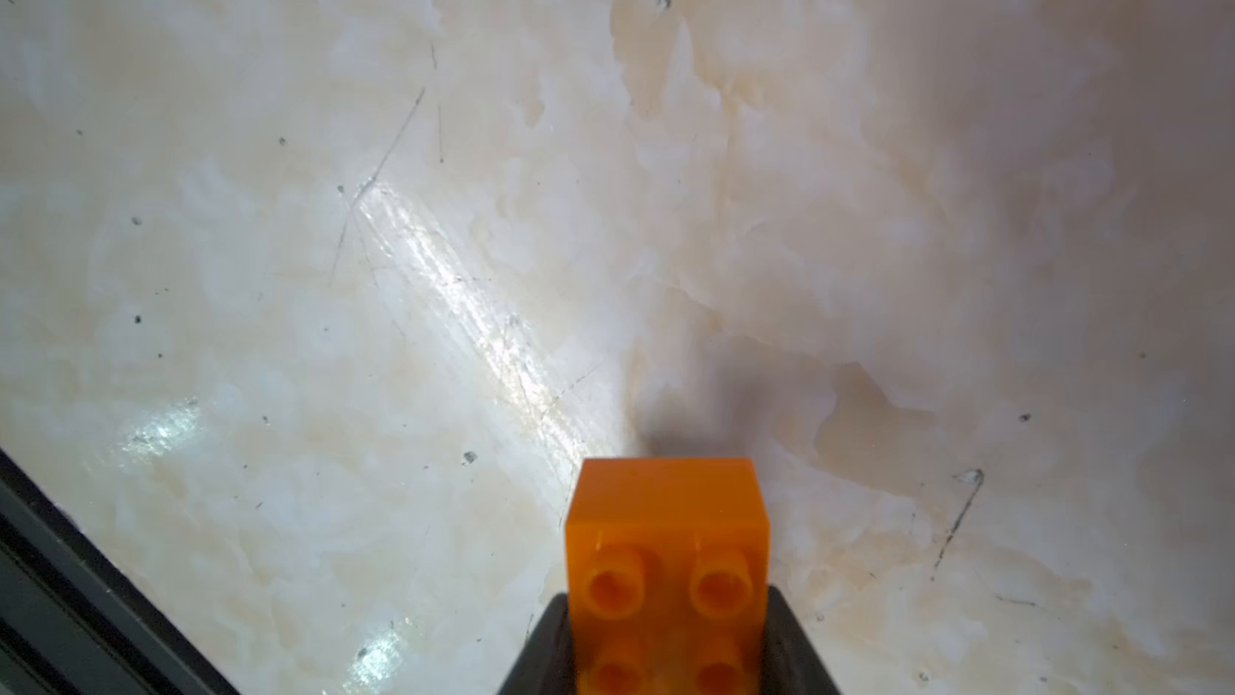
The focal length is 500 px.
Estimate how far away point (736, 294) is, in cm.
13.3
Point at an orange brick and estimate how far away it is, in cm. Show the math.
Pixel: (668, 525)
Edges: (570, 621), (763, 621)
Apparent size = 763 - 570 = 193 px
True size: about 3.2 cm
Distance from the camera = focal length * true size / apparent size = 500 * 3.2 / 193 = 8.3 cm
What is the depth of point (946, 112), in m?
0.122
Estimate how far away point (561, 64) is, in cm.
12.2
